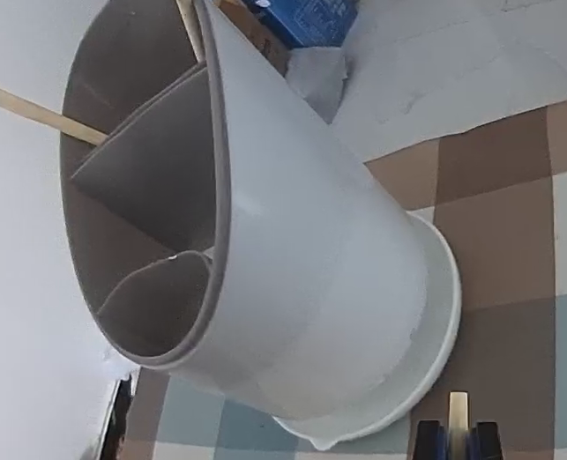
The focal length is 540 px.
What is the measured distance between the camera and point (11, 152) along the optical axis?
3.389ft

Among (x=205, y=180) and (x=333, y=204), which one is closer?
(x=333, y=204)

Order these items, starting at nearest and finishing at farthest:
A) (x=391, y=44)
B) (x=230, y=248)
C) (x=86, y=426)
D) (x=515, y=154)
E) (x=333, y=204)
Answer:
(x=230, y=248)
(x=333, y=204)
(x=515, y=154)
(x=86, y=426)
(x=391, y=44)

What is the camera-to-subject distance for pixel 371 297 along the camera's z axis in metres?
0.183

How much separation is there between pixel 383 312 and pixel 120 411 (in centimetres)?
103.2

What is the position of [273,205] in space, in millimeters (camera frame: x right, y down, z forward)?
(-3, -7, 154)

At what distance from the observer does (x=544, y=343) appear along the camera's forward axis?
0.185 metres

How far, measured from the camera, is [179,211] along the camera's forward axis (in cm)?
22.3

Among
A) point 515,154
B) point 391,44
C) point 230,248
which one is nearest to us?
point 230,248

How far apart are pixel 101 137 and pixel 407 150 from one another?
0.559ft

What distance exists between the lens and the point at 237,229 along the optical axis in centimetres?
14.7

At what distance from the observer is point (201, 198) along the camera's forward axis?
0.212 m

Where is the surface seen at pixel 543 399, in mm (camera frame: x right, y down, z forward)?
(93, 62, 173)

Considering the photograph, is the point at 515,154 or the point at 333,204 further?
the point at 515,154

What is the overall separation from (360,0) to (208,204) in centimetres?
143.9

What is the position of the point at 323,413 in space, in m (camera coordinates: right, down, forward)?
(0.014, 0.071, 0.203)

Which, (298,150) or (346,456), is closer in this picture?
(298,150)

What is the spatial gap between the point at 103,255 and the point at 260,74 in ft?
0.344

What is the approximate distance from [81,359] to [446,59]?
0.977 meters

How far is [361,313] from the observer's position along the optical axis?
0.180 metres

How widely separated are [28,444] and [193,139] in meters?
1.037

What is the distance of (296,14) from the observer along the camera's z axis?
1.280 meters

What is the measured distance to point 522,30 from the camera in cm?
94.2
